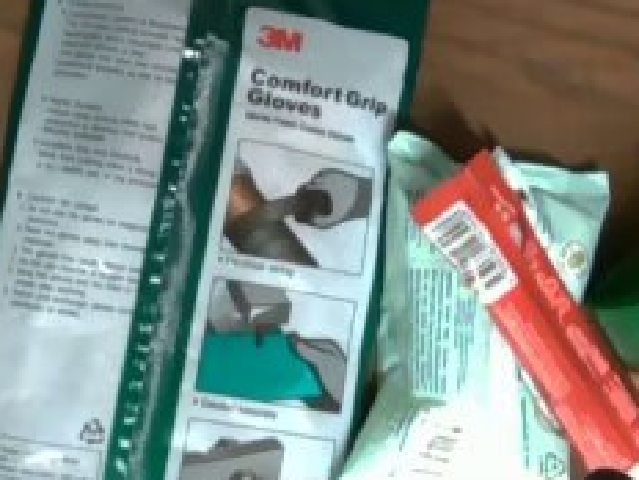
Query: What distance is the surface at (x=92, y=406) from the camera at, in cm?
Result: I'd estimate 28.8 centimetres.
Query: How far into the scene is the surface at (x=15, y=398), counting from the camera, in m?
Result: Somewhere near 0.283 metres.
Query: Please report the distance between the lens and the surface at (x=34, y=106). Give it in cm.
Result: I'd estimate 29.1 centimetres.
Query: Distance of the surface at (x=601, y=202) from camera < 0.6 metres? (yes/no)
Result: Yes
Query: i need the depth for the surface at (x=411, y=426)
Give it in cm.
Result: Looks like 29.5 centimetres.
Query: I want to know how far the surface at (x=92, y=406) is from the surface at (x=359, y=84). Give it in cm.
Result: It's about 14.3 centimetres.
